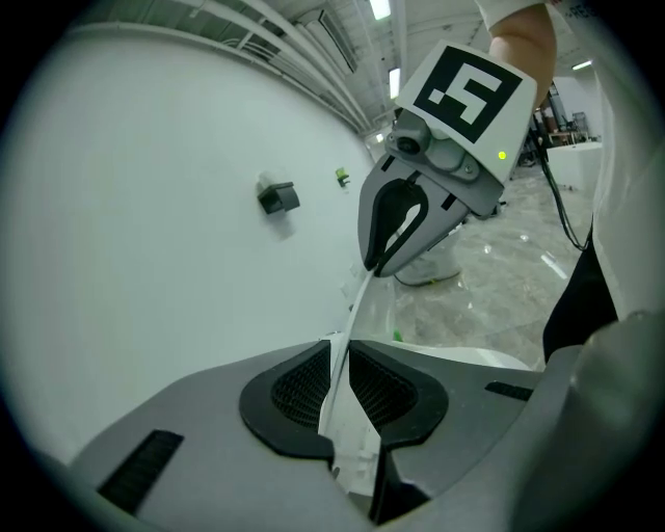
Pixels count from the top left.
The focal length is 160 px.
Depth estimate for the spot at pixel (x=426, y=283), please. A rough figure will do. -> Close to 124 cm.
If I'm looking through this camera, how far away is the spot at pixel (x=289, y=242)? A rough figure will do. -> Looks like 78 cm.
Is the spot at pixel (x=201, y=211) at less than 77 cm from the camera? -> yes
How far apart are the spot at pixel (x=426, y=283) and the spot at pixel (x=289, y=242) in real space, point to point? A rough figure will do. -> roughly 115 cm
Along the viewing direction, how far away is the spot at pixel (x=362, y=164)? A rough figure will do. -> It's about 307 cm away.
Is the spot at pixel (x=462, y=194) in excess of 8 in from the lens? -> no
